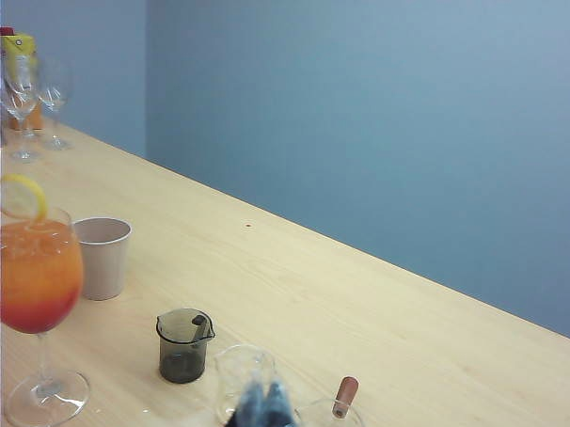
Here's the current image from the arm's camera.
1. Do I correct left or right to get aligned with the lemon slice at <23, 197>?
Left
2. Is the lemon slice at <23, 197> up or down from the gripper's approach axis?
Down
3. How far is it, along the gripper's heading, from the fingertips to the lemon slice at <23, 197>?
25.0 cm
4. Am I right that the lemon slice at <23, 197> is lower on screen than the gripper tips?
No
